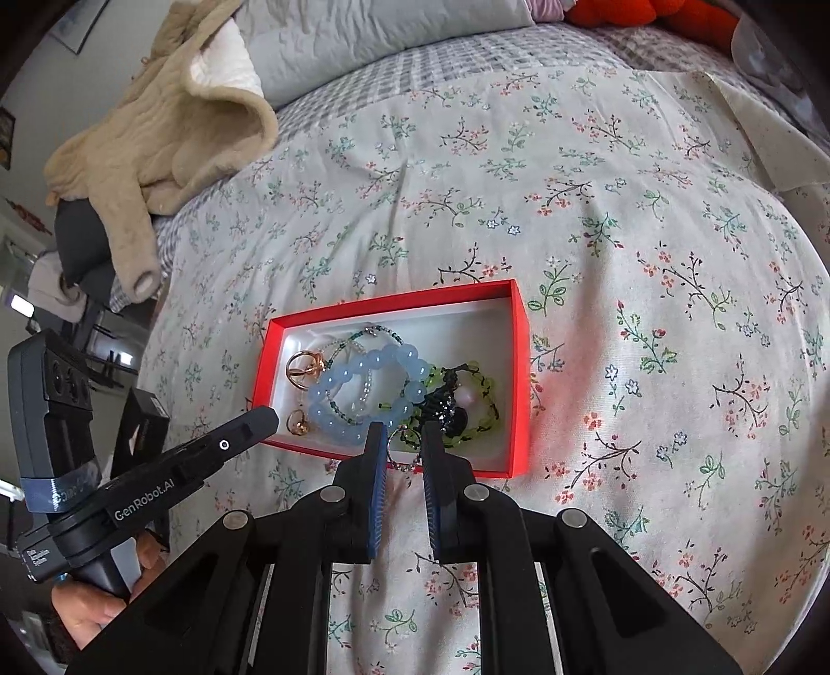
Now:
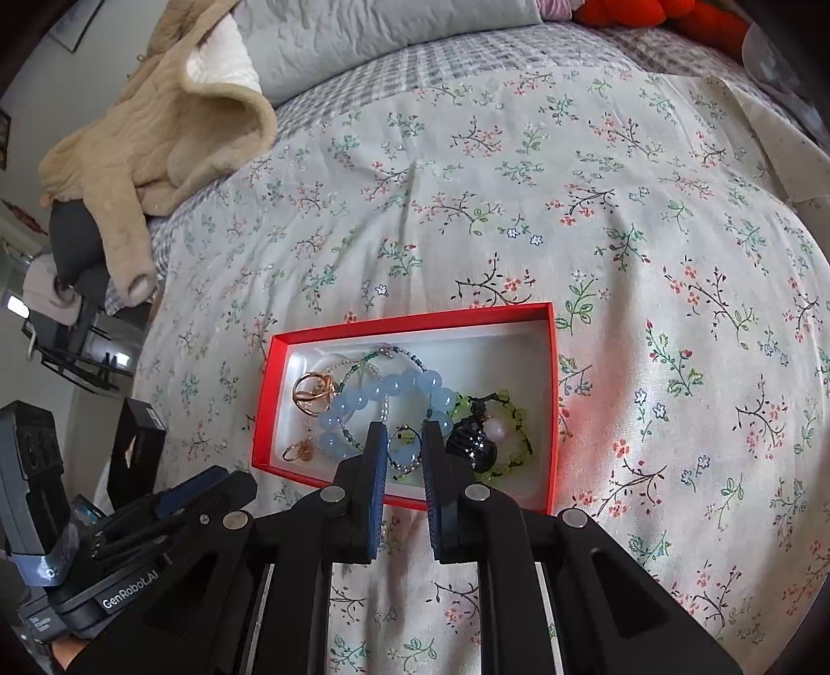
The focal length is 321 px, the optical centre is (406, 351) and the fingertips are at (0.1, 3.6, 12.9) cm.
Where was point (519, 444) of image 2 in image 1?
[486, 410]
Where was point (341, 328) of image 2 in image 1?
[331, 309]
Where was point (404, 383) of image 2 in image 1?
[385, 357]
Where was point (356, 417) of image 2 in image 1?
[343, 390]
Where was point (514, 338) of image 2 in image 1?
[484, 314]
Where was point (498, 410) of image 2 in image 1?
[468, 379]
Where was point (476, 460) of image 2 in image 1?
[447, 425]
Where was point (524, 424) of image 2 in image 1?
[492, 392]
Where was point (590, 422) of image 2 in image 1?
[562, 396]
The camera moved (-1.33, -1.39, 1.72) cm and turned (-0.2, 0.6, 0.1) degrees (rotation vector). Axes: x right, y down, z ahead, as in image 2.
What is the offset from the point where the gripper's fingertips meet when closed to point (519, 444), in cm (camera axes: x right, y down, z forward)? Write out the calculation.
Match in image 1: (486, 410)
Lens distortion: too large to triangulate
Depth by eye ≈ 13.4 cm
Right of the camera ≈ 5.1 cm
Down from the camera ≈ 4.2 cm
From the fingertips = (right, down, depth) - fingertips = (5.1, 4.2, 13.4) - (0.1, 3.6, 12.9) = (5.0, 0.6, 0.5) cm
Between the fingers? maybe
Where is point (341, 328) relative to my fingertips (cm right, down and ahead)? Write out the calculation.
Match in image 1: (331, 309)
Lens distortion: small
Without the rotation = (331, 309) rotated by (0.2, -0.6, -0.1) degrees = (327, 308)
Parallax in y = 308 - 328 = -20 px
Pixels from centre = 308 - 351 = -43 px
Depth = (focal length · move down - pixels from centre · move ahead) / parallax = (321 · (-1.39) - (-43) · 1.72) / (-20) = (-446.19 - (-73.96)) / (-20) = -372.23 / (-20) = 18.6 cm
Right of the camera = (x - centre x) · depth / focal length = (341 - 406) · 18.6 / 321 = -3.8 cm
Down from the camera = (y - centre y) · depth / focal length = (328 - 351) · 18.6 / 321 = -1.3 cm
From the fingertips = (right, down, depth) - fingertips = (-3.8, -1.3, 18.6) - (0.1, 3.6, 12.9) = (-3.9, -4.9, 5.7) cm
Between the fingers? no
